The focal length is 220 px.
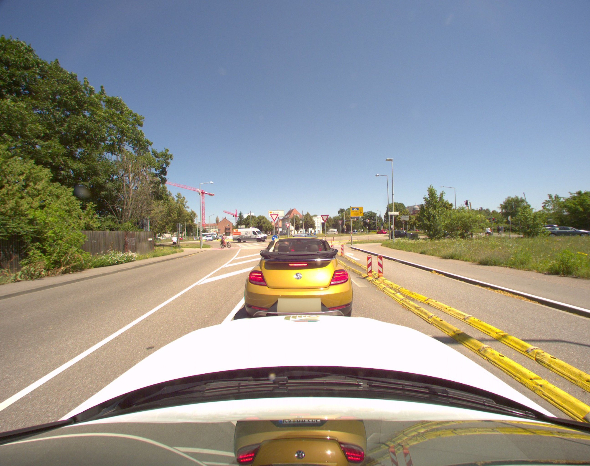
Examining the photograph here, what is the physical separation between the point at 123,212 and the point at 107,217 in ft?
4.03

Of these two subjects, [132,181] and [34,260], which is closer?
[34,260]

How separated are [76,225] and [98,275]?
16.9 feet

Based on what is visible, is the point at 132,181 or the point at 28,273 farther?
the point at 132,181

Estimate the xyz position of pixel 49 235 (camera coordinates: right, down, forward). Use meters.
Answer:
(-11.16, 0.18, 9.85)

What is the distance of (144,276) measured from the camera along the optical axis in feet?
30.4

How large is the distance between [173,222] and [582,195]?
74.3m

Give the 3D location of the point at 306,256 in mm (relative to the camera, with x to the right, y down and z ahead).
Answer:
(134, 419, 3781)

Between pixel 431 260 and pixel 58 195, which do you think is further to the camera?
pixel 58 195

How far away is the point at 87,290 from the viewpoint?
686 centimetres

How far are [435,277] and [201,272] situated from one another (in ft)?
29.0

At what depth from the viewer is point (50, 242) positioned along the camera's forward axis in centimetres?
950

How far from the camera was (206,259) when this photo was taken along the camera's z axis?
14898mm

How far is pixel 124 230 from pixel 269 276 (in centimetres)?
1735

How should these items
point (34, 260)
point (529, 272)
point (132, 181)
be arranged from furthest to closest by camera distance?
1. point (132, 181)
2. point (34, 260)
3. point (529, 272)

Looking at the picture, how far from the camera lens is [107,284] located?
25.8 ft

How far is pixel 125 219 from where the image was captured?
17.1 metres

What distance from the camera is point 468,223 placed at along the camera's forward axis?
22.7 m

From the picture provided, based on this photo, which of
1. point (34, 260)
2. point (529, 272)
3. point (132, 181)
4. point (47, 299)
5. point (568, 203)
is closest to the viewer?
point (47, 299)

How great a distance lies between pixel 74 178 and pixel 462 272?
77.5 feet

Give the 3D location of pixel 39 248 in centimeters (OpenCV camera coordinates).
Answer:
(-1144, 74, 972)

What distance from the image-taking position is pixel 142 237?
55.9 ft

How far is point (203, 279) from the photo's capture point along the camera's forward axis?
25.7 feet
